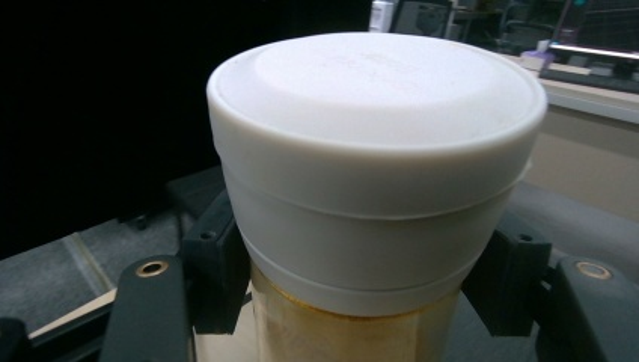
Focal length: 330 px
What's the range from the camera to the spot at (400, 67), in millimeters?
Roughly 68 mm
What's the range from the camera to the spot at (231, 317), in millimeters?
Roughly 80 mm
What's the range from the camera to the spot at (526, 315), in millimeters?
Roughly 75 mm
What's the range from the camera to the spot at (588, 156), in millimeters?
Roughly 1247 mm
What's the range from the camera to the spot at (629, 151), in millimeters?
Roughly 1168 mm
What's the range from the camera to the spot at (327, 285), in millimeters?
Roughly 62 mm
